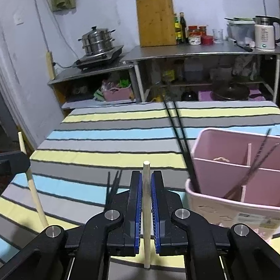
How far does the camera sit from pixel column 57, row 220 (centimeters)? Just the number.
33.9
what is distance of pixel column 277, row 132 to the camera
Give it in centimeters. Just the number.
40.1
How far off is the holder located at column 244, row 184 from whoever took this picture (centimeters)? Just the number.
21.1
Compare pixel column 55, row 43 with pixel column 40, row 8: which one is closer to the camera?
pixel column 40, row 8
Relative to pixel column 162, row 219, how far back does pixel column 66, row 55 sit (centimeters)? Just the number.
147.9
